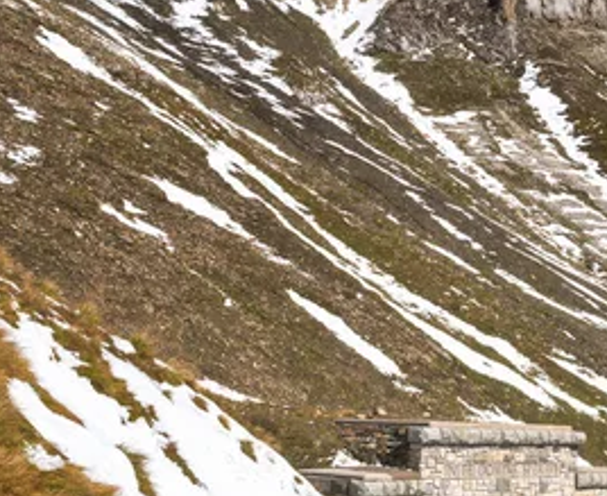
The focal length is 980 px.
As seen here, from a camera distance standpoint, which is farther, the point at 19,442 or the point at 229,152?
the point at 229,152

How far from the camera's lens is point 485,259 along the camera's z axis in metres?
62.0

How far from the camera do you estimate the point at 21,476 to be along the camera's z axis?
7852 millimetres

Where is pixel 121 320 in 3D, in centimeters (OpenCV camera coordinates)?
(-606, 245, 3440)

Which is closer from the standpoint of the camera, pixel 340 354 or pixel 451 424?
pixel 451 424

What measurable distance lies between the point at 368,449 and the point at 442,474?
2.59 metres

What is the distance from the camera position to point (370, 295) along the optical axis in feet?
154

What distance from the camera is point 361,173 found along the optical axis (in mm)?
71902

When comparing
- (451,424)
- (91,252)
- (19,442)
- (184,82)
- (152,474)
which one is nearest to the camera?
(19,442)

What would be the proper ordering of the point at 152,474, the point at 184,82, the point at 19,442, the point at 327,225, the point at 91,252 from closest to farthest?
the point at 19,442 → the point at 152,474 → the point at 91,252 → the point at 327,225 → the point at 184,82

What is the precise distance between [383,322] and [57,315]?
3203 cm

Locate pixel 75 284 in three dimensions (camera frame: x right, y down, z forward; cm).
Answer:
(-777, 125, 3547)

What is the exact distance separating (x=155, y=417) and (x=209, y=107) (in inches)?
2272

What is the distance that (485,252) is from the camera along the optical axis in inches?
2504

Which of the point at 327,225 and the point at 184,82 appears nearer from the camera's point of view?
the point at 327,225

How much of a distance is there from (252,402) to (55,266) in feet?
29.4

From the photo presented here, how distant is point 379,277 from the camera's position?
1988 inches

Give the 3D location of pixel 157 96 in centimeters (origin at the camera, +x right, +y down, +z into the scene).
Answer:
(-846, -895, 5946)

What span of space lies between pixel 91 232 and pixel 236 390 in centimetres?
1013

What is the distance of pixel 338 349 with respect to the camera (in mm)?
39872

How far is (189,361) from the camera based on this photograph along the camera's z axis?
3384 centimetres

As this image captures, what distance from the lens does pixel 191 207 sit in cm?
4622

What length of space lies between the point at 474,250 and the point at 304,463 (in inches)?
1497
